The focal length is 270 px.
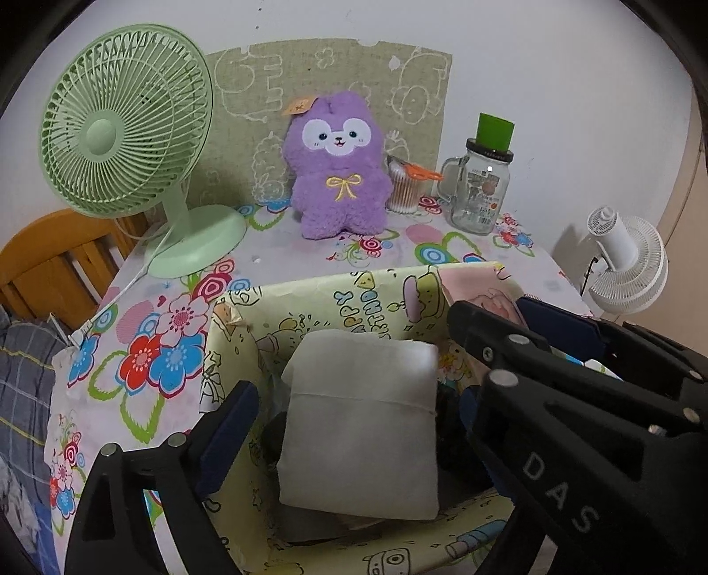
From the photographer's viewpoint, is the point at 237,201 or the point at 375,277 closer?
the point at 375,277

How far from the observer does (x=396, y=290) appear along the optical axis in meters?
0.169

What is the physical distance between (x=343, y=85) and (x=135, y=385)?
472mm

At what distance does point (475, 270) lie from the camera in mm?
170

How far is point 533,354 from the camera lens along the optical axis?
6.2 centimetres

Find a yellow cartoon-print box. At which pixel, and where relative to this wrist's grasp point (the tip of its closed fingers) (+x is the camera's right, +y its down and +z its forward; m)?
[336,305], offset (-0.012, -0.037, 0.034)

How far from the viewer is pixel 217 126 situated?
315 millimetres

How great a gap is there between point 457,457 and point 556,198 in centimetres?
67.1

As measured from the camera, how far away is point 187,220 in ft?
1.028

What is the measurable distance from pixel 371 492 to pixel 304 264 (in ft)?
0.881

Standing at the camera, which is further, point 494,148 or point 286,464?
point 494,148

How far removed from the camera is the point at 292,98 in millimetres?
311

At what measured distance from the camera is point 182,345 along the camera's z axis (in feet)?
0.759

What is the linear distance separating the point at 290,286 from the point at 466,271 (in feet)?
0.367

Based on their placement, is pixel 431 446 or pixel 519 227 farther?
pixel 519 227

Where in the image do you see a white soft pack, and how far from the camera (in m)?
[361, 425], 0.108 m

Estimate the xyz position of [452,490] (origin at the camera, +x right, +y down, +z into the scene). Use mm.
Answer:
(66, 124, 148)

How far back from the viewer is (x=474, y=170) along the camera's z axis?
1.049 feet

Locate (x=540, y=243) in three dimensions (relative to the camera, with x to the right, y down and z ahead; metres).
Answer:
(0.499, -0.179, 0.600)
